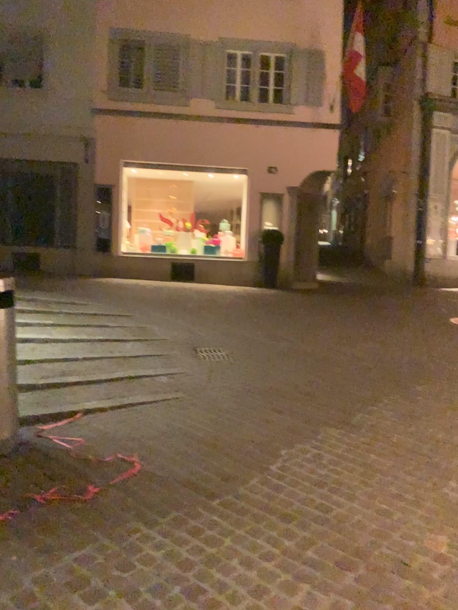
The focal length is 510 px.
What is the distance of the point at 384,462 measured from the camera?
3.37 meters

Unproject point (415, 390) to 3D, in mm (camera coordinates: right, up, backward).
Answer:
(1731, -857, -4703)

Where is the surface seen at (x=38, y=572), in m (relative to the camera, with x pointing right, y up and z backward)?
(-0.87, -1.25, -2.33)

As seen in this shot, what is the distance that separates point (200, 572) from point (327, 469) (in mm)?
1236

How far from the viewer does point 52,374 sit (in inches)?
187

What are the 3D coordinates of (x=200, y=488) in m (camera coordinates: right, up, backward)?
(-0.17, -1.14, -3.04)

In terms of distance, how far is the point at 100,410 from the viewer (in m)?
4.20

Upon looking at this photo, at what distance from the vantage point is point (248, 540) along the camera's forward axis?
2.53m

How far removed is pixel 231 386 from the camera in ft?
15.9

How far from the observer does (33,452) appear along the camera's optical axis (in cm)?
345

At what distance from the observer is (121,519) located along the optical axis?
272 centimetres

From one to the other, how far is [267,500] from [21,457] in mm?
1679

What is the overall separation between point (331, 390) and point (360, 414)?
59 centimetres

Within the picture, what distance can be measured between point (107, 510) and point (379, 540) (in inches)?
57.1

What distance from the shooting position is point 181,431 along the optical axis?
12.6 ft

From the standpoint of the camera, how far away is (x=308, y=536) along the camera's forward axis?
2572 millimetres

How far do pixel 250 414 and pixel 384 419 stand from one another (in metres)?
1.07
